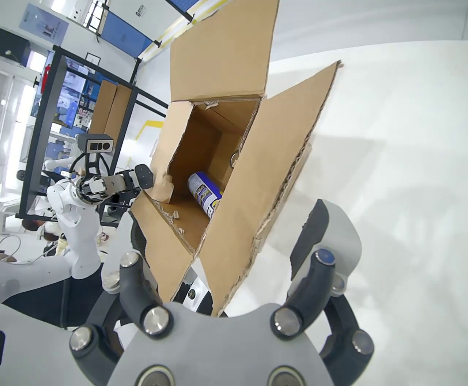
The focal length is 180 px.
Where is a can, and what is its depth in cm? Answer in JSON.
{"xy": [203, 189], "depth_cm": 43.0}
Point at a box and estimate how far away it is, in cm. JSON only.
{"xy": [215, 89], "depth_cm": 28.1}
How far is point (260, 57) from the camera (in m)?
0.206
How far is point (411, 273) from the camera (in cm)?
20.9
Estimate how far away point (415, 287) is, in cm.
20.4
